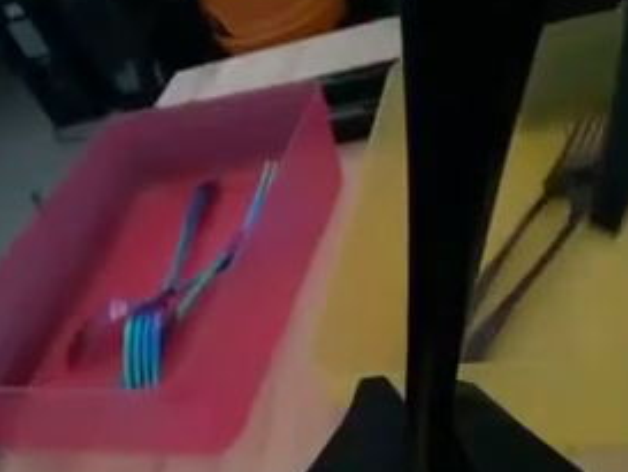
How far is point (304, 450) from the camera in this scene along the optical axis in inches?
14.09

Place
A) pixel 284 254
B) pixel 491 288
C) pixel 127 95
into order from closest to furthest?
1. pixel 491 288
2. pixel 284 254
3. pixel 127 95

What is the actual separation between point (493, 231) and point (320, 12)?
6.899 feet

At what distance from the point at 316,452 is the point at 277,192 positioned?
149 mm

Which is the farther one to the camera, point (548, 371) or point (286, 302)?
point (286, 302)

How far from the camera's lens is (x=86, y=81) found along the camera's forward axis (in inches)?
111.70

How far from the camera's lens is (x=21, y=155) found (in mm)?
2940

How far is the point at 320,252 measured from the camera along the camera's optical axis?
0.466 m

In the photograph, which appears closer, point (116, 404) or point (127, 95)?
point (116, 404)

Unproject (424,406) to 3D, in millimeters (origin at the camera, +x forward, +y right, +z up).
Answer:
(81, 12, -19)

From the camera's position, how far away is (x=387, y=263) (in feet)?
1.292

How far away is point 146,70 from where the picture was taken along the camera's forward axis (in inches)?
105.56

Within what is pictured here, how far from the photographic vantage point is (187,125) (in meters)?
0.559

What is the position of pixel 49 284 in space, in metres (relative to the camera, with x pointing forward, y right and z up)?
(0.505, -0.174, -0.033)

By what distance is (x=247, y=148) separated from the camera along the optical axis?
1.818 ft

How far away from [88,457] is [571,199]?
30.5cm

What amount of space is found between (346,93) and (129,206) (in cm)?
18.5

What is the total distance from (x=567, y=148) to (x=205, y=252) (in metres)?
0.243

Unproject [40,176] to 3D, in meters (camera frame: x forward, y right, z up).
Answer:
(2.742, -0.966, 0.207)

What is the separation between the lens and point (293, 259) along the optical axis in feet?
1.442

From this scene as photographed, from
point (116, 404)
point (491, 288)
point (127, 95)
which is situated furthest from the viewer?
point (127, 95)

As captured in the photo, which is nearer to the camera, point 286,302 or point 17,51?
point 286,302

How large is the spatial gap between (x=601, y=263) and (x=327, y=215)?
181 millimetres
